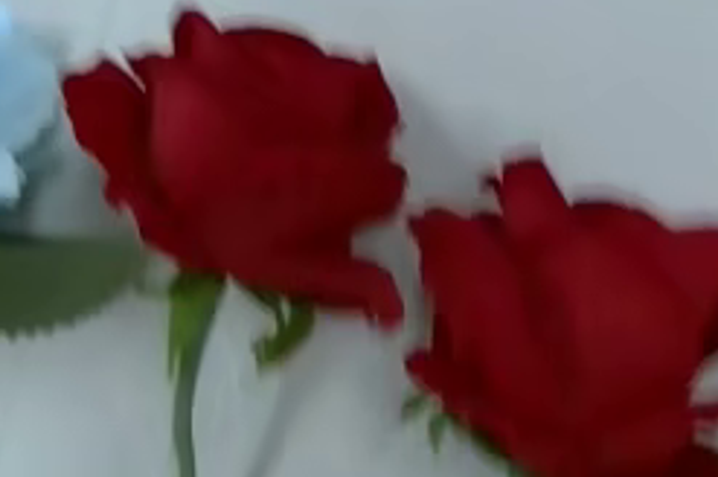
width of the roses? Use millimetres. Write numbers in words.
eighty millimetres
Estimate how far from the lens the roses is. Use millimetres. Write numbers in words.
two hundred fifty-two millimetres
